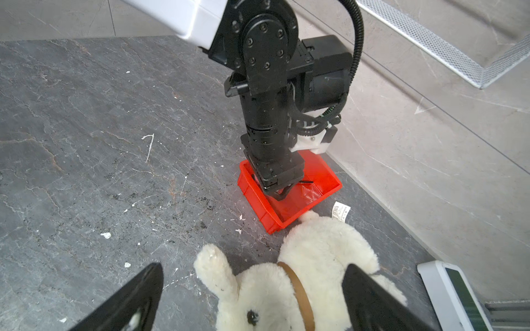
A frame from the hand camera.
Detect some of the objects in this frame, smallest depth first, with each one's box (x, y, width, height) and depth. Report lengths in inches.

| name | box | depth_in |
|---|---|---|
| white plush toy | [194, 211, 212, 120] | 10.0 |
| white digital device | [417, 261, 76, 70] | 13.4 |

